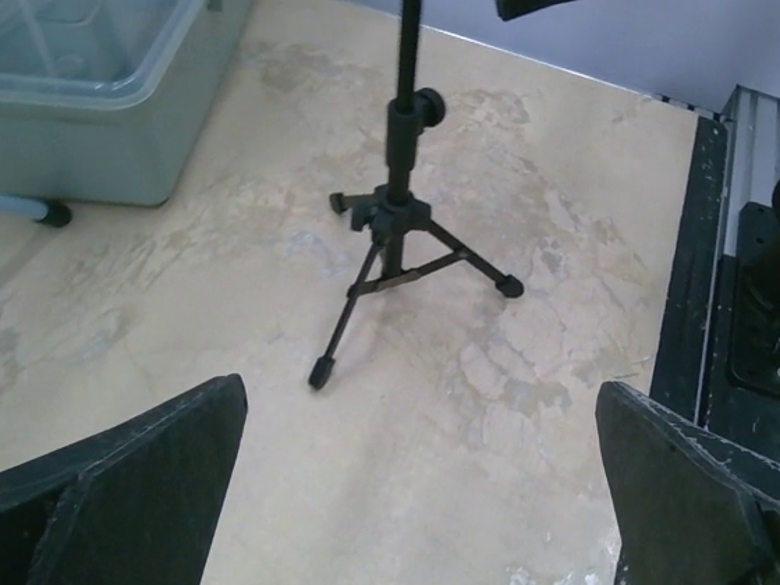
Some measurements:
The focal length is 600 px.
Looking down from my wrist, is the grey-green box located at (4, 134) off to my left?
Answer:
Yes.
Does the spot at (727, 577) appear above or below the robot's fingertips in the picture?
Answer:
Below.
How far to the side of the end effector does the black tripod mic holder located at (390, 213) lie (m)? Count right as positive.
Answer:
-0.029
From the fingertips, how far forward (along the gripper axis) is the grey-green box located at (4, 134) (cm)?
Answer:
26.1
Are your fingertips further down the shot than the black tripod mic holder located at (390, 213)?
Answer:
Yes.
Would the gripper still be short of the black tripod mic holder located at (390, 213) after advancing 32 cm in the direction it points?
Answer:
No.
